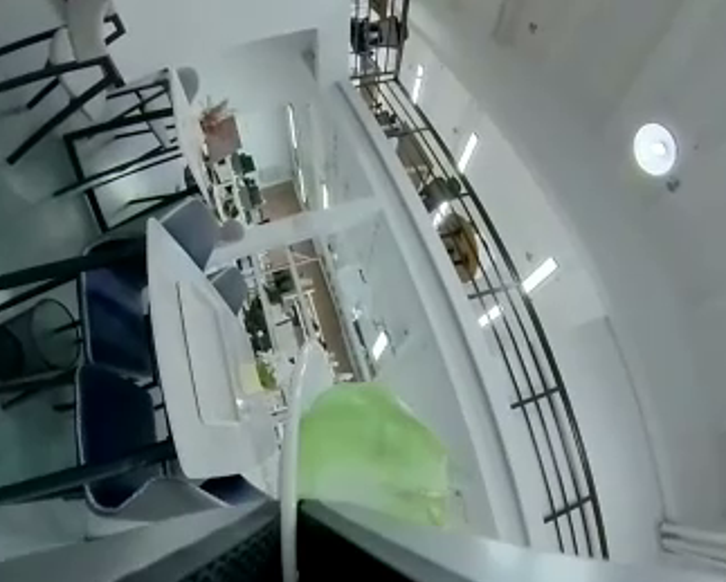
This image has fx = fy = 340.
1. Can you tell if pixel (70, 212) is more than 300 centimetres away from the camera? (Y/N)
N
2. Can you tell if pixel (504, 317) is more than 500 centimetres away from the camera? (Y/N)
N
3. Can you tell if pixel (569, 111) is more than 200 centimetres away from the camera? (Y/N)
Y
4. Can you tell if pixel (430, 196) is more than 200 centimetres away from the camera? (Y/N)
Y
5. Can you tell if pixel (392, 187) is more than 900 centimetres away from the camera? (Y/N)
N
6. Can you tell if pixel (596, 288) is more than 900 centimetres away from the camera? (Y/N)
N
